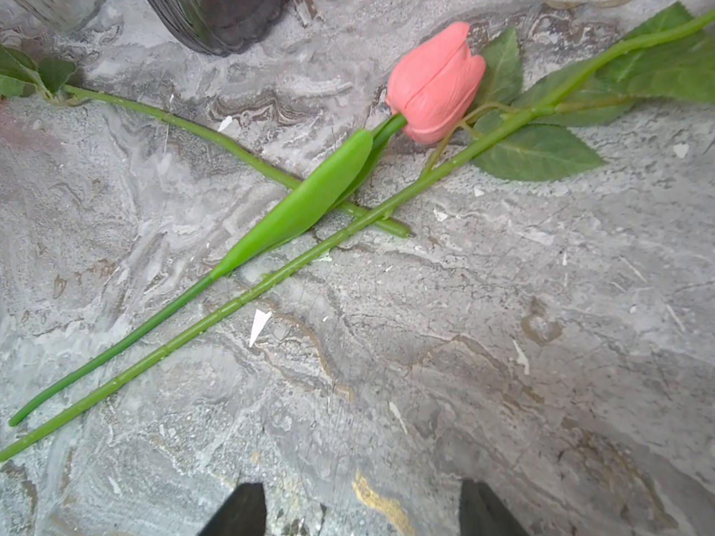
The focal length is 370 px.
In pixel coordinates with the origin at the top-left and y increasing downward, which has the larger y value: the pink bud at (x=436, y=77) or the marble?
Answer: the marble
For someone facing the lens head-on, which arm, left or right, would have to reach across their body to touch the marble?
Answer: right
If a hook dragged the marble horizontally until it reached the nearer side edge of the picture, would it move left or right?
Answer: right
